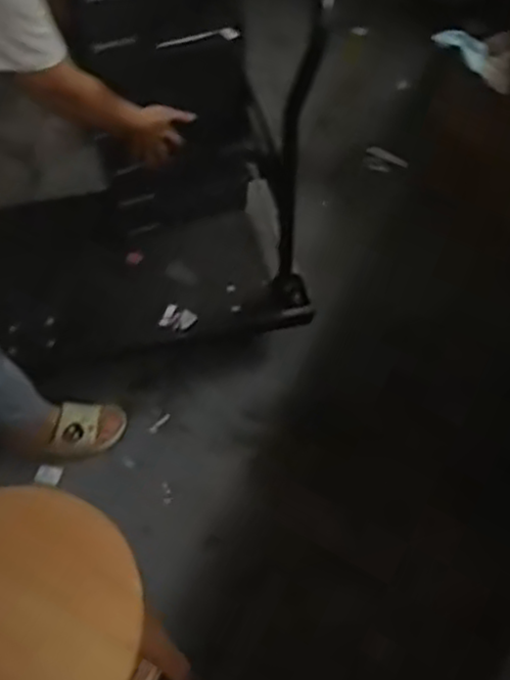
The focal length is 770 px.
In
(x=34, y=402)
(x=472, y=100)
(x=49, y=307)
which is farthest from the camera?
(x=472, y=100)

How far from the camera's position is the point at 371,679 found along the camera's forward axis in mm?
938

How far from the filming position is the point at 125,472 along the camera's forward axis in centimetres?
156.8

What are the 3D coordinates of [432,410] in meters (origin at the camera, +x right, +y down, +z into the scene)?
(0.392, 0.152, 1.731)

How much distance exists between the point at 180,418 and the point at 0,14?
862mm

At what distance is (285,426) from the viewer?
167.2 cm

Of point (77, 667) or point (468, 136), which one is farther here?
point (468, 136)

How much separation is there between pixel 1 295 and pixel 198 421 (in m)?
0.467

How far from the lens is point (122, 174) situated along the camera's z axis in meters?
1.560

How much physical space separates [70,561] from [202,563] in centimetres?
86.9

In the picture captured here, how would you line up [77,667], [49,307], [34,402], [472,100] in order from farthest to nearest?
[472,100], [49,307], [34,402], [77,667]

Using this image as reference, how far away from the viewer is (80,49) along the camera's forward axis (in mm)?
1279

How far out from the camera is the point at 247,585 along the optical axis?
1628mm

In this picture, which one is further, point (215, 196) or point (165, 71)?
point (215, 196)

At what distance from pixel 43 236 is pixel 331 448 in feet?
2.453

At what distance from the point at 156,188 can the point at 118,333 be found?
307 millimetres

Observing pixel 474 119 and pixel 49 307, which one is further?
pixel 474 119

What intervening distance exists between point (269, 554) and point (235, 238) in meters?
0.653

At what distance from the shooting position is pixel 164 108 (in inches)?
56.06

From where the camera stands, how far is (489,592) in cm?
91.6

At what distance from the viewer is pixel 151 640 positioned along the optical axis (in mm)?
977

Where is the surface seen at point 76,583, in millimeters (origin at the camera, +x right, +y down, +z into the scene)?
(-170, 228, 766)

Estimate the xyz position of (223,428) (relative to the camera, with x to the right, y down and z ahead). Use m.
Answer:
(-0.065, 0.181, 1.634)
